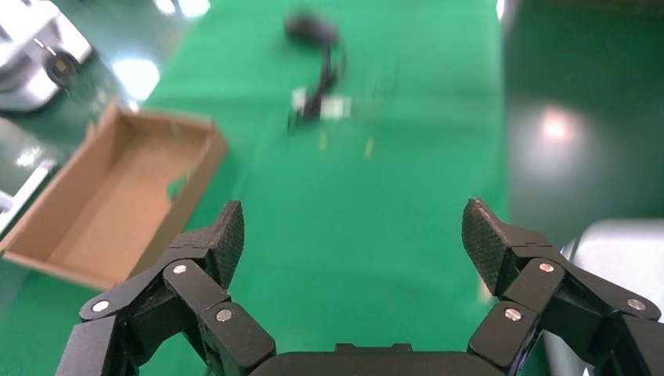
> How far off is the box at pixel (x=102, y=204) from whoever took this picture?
around 47.9 centimeters
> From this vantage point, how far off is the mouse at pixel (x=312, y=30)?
around 58.8 centimeters
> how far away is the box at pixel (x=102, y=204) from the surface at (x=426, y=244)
around 44.4 centimeters
